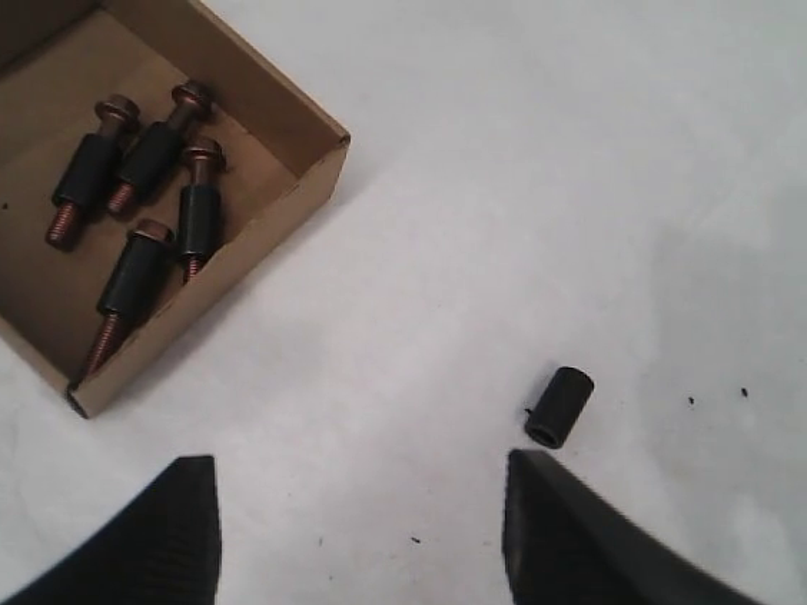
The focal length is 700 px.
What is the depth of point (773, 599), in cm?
31.7
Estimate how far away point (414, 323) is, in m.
0.326
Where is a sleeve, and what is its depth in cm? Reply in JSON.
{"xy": [561, 408], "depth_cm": 31.1}
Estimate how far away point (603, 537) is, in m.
0.086
